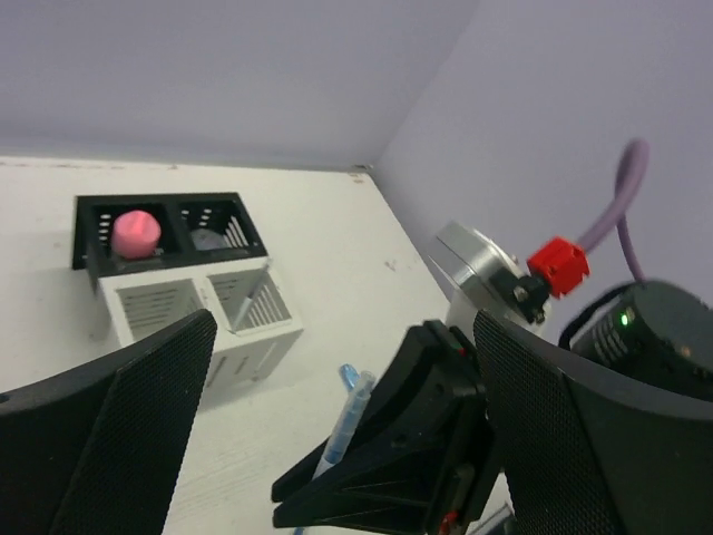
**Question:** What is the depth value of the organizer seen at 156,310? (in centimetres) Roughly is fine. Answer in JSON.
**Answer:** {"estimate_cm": 48}

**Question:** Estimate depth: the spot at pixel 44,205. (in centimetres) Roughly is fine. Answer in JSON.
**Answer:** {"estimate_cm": 57}

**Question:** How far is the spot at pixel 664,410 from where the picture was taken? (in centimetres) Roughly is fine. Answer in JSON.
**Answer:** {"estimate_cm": 7}

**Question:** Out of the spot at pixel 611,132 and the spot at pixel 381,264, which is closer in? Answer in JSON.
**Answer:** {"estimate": "spot at pixel 611,132"}

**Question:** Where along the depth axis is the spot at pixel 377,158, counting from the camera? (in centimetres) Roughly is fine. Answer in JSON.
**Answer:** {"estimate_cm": 105}

